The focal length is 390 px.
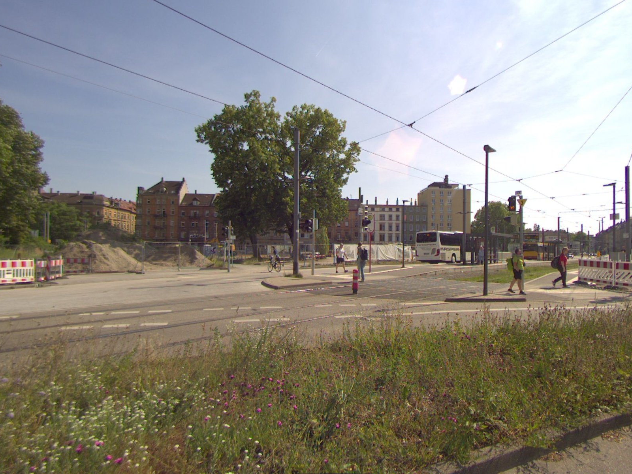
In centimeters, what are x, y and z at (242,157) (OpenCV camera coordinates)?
(-836, -884, 4526)

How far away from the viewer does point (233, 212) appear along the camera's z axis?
4877 cm

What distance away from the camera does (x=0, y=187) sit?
115 ft

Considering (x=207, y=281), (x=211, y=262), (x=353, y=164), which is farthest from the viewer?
(x=353, y=164)

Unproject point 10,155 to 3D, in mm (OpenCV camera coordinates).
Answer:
(-27606, -7050, 37021)

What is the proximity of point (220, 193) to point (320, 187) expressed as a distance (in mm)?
12699

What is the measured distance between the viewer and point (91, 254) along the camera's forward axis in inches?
1168

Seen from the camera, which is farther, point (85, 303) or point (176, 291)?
point (176, 291)

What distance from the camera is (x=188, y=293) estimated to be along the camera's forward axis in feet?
41.2

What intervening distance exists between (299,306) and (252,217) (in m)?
39.8

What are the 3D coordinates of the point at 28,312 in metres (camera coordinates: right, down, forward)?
(-6.35, 1.60, 9.00)

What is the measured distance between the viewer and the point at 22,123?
124 ft

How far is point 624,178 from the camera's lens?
2591cm

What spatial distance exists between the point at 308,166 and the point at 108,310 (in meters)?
48.5

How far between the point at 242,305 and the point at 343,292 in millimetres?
4111

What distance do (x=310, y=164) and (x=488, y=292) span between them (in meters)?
45.7

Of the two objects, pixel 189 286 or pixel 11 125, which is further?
pixel 11 125

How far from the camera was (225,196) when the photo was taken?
50.6 m

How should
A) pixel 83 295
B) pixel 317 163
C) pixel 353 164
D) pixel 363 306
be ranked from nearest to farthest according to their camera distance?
pixel 363 306 → pixel 83 295 → pixel 317 163 → pixel 353 164

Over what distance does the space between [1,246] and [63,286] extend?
165 feet

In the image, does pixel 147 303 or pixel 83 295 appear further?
pixel 83 295

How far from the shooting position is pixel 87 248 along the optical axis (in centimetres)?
3017

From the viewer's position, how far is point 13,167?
3620 cm
